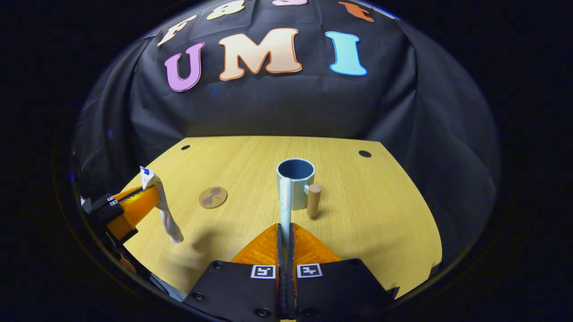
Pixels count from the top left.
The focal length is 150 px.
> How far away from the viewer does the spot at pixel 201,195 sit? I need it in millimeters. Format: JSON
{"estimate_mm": 344}
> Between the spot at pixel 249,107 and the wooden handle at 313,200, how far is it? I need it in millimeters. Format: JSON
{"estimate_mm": 529}
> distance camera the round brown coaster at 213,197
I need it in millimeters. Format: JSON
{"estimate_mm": 342}
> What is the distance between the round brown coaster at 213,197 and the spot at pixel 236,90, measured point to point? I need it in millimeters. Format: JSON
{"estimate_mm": 501}
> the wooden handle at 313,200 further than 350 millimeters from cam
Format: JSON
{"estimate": false}
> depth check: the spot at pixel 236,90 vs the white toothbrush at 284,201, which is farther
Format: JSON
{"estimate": "spot at pixel 236,90"}
